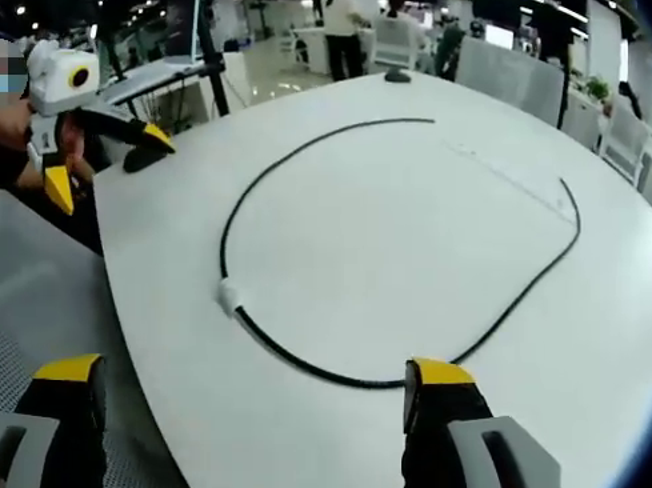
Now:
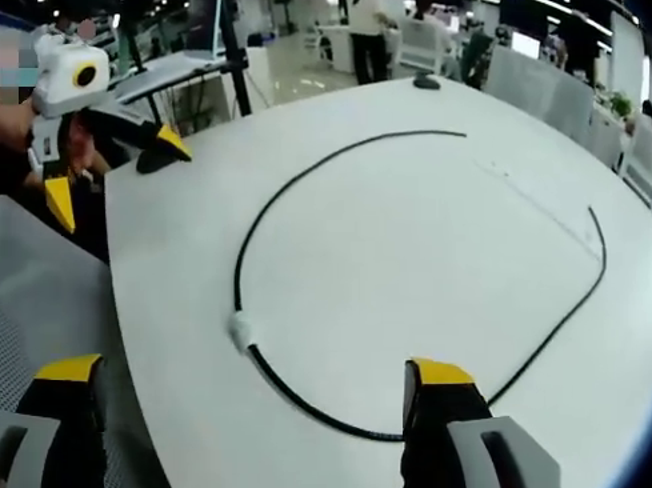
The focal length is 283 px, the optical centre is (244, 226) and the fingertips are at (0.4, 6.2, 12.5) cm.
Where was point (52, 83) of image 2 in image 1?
[49, 84]
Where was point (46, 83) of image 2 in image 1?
[43, 84]
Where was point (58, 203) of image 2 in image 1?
[58, 188]
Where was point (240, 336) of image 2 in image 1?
[227, 300]
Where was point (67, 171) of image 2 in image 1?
[65, 162]
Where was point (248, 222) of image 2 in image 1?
[231, 204]
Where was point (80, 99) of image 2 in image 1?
[74, 99]
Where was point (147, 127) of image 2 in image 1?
[134, 124]
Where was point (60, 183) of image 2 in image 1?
[60, 170]
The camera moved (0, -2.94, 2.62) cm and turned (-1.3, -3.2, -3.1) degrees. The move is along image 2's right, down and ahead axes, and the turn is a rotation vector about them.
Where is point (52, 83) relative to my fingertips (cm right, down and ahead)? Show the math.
In image 1: (49, 84)
Lens distortion: too large to triangulate
Depth: about 18.1 cm
Right of the camera: about -16.8 cm
Down from the camera: about -12.5 cm
Offset = (right, down, depth) - fingertips = (-16.8, -12.5, 18.1) - (0.4, 6.2, 12.5) = (-17.2, -18.7, 5.6) cm
Would closing now pinch that exact spot? no
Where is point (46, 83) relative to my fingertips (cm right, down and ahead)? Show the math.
In image 1: (43, 84)
Lens distortion: too large to triangulate
Depth: about 18.3 cm
Right of the camera: about -17.8 cm
Down from the camera: about -12.9 cm
Offset = (right, down, depth) - fingertips = (-17.8, -12.9, 18.3) - (0.4, 6.2, 12.5) = (-18.2, -19.1, 5.8) cm
Would closing now pinch that exact spot? no
